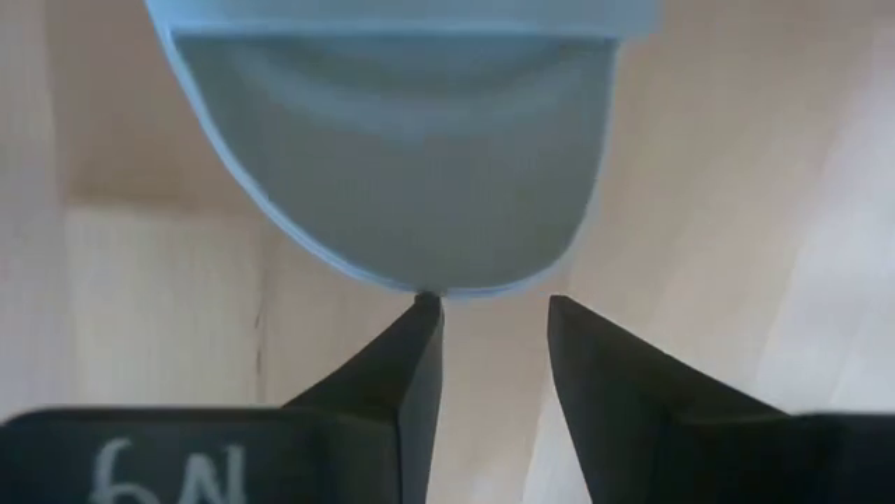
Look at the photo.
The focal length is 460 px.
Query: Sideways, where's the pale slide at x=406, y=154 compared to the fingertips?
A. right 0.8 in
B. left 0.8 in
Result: B. left 0.8 in
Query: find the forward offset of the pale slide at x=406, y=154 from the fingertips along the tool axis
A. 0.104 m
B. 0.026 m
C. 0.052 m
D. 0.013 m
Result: B. 0.026 m
